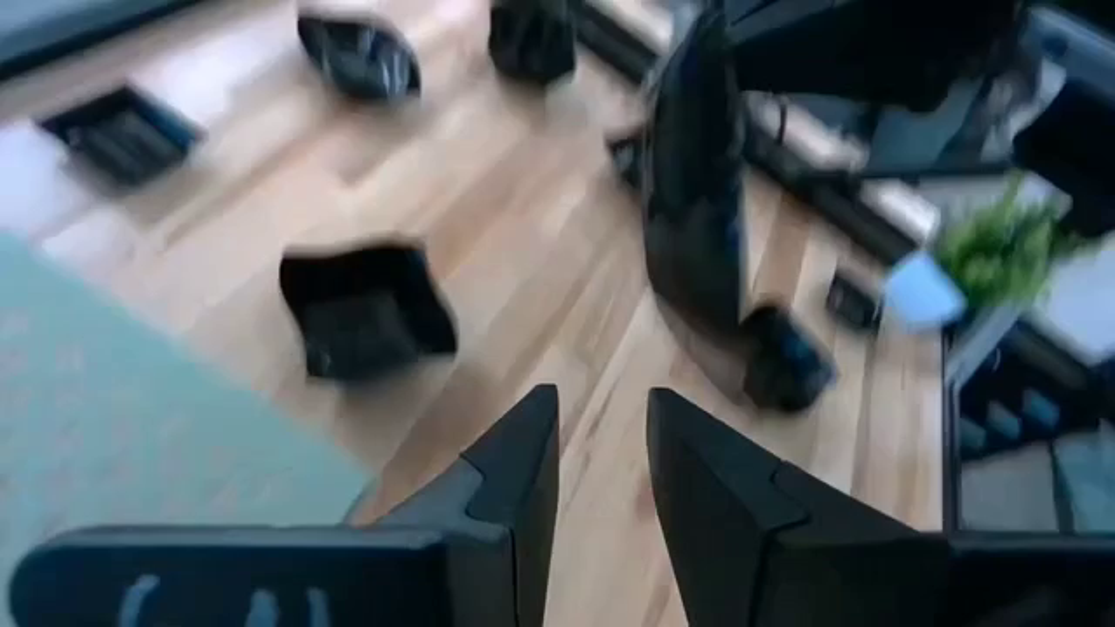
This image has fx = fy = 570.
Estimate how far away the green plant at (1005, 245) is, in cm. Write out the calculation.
True span ~ 8.9 cm
Edge pixels: (977, 209), (1042, 291)
Span in pixels = sqrt((1042 - 977)**2 + (291 - 209)**2) = 105 px
Depth = focal length * true span / span in pixels = 570 * 8.9 / 105 = 48.3 cm
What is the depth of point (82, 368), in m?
0.151
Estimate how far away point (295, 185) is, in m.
0.384
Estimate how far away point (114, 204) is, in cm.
32.8
